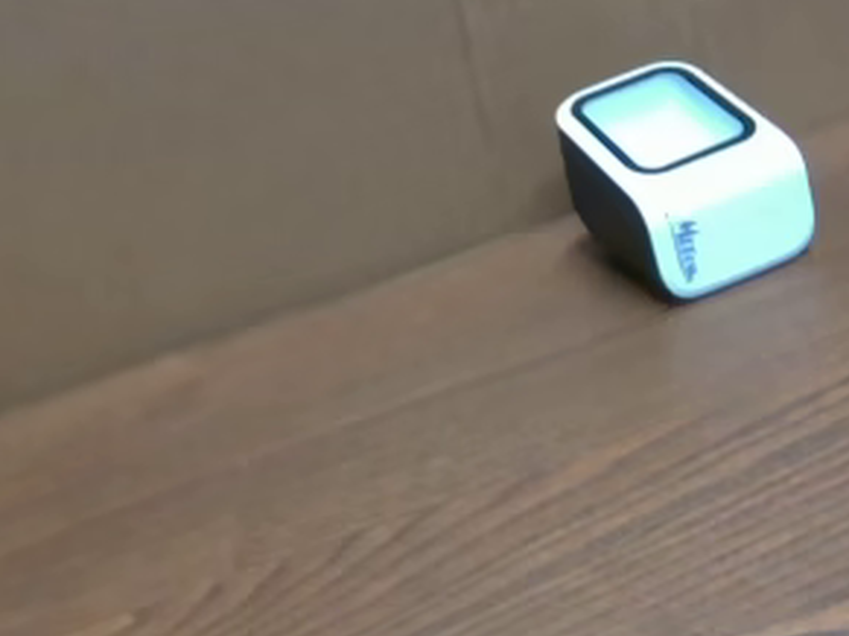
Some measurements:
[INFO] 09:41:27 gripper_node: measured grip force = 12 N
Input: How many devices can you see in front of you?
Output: There is one device.
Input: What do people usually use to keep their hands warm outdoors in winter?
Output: Gloves or mittens
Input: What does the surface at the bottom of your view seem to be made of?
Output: It seems to be made of wood, with visible grain.
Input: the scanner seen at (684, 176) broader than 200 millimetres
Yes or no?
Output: No.
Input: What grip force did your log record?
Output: 12 N
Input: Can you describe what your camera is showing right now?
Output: A small, rounded white and dark device with a square window on top sits on a brown wooden surface near a plain brownish backdrop.
